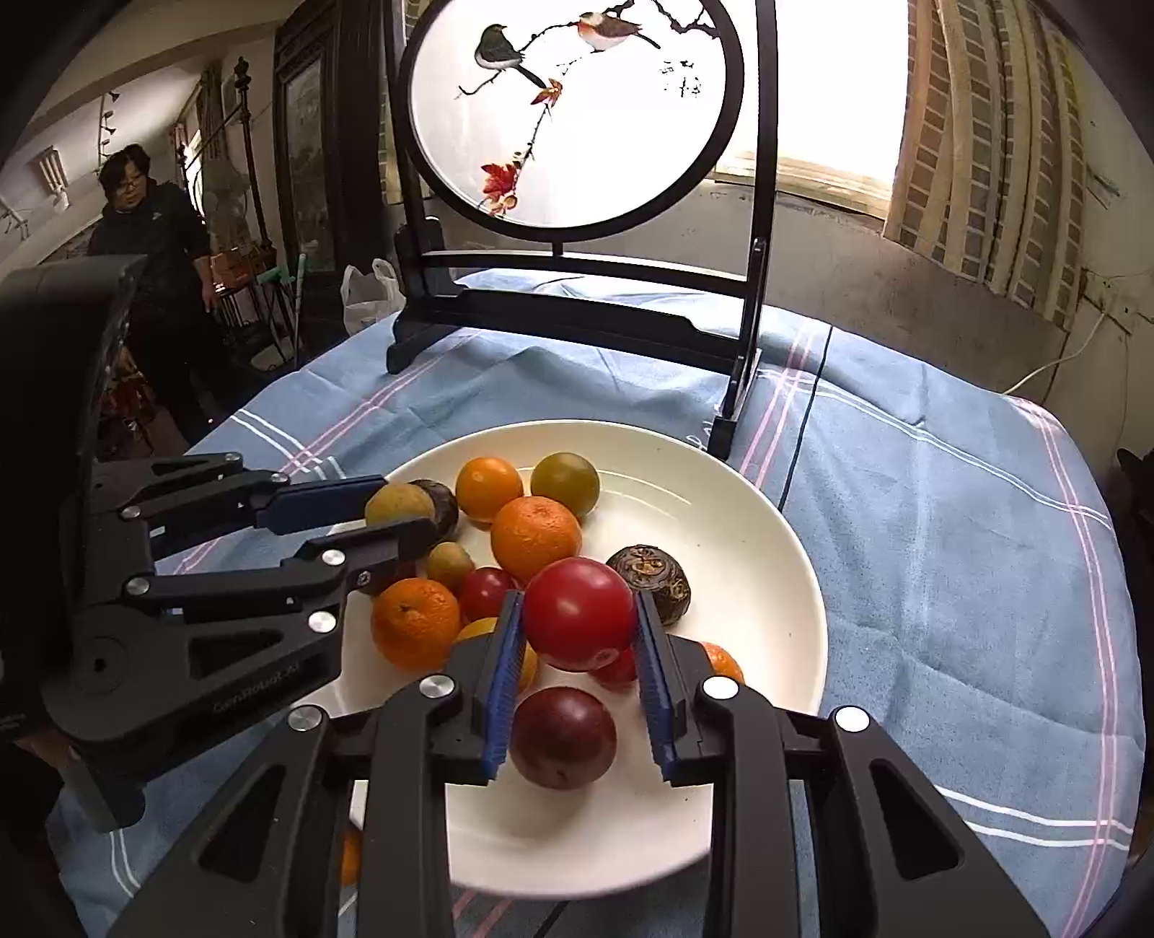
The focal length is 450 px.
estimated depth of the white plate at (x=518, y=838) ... 5.2 inches.
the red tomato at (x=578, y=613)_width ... 1.1 inches.
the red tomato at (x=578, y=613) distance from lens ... 4.0 inches.
